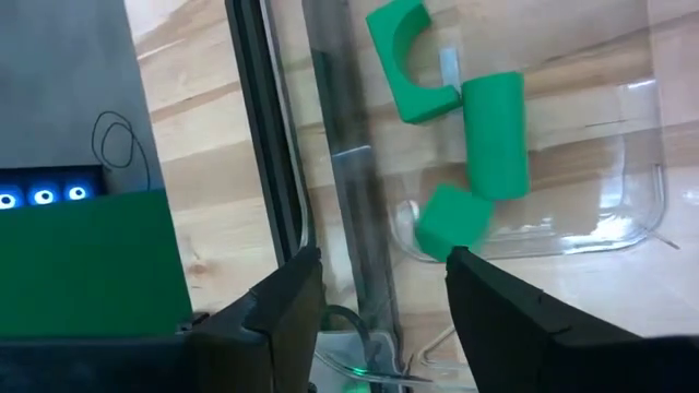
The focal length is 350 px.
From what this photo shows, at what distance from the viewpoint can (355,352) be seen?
225 millimetres

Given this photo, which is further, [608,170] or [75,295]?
[75,295]

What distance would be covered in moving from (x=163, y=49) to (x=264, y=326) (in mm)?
299

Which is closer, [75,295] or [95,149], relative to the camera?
[75,295]

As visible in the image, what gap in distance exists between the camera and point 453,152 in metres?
0.210

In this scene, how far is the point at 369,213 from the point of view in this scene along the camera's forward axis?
231mm

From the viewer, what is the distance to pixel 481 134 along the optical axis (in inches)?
6.86

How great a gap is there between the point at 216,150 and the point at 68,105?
1.858 meters

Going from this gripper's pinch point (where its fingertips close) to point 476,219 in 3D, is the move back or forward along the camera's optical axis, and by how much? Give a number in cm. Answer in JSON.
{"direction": "forward", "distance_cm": 7.8}

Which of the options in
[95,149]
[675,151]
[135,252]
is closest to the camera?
[675,151]

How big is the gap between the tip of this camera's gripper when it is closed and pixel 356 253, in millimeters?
121

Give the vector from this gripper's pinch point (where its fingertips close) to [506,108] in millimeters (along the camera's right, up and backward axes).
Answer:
(62, 62, -56)

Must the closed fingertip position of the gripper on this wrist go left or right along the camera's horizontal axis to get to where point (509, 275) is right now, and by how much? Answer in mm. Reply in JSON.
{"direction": "right", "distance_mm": 27}

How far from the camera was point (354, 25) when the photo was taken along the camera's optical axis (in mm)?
222

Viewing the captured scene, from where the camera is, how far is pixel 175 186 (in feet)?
0.983

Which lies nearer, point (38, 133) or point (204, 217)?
point (204, 217)

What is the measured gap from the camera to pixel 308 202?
24.8 cm

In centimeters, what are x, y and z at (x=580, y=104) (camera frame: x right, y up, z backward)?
(11.9, 5.0, -18.2)

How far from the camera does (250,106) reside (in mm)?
239

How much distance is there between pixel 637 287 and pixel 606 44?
12.7cm

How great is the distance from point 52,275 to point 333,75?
94.8 centimetres

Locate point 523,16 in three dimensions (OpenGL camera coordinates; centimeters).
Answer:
(9.1, 9.8, -18.7)

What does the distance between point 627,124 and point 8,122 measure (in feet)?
8.389

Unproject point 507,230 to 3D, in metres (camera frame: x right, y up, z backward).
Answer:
(0.090, -0.018, -0.204)

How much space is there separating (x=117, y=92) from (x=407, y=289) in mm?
1718

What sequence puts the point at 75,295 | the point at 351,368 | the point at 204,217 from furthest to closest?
1. the point at 75,295
2. the point at 204,217
3. the point at 351,368

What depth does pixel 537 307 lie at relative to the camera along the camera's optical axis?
6.7 cm
